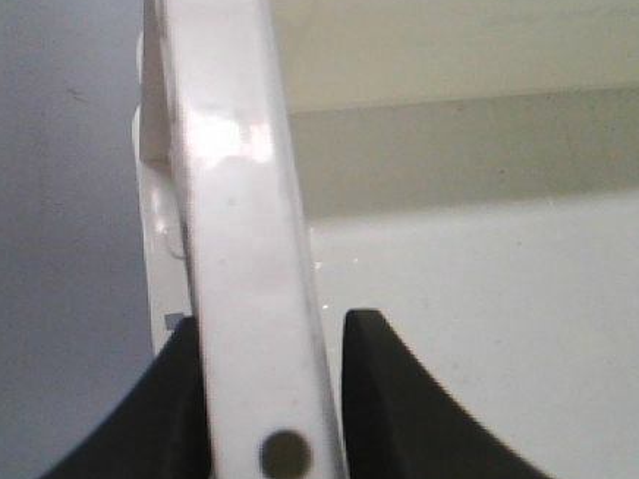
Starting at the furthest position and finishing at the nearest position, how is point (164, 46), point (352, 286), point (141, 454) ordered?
point (352, 286), point (164, 46), point (141, 454)

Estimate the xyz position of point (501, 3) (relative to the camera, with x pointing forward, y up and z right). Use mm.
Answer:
(272, 89, 69)

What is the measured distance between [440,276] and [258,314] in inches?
9.74

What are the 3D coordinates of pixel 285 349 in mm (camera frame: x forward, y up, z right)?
(91, -14, -4)

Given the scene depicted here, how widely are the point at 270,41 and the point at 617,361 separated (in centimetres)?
28.1

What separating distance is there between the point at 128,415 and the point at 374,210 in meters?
0.252

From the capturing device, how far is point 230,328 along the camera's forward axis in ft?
0.298

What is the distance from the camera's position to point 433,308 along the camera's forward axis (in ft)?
1.066

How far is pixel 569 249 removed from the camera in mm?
350

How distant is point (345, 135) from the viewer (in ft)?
1.107

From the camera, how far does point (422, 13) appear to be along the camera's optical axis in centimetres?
27.0

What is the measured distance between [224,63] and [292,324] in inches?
1.53

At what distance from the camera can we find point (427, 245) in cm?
33.4

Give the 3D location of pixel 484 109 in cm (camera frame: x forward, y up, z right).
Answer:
(35.8, 6.4, 8.1)

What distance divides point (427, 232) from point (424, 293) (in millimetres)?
29

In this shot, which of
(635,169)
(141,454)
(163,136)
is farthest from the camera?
(635,169)

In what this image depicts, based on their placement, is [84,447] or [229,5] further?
[229,5]

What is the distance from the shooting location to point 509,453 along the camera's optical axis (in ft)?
0.264

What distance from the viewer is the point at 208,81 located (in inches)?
3.98

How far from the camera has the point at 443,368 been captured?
310mm

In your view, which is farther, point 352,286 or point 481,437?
point 352,286

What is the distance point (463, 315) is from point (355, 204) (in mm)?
68

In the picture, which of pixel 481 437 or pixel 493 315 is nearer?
pixel 481 437
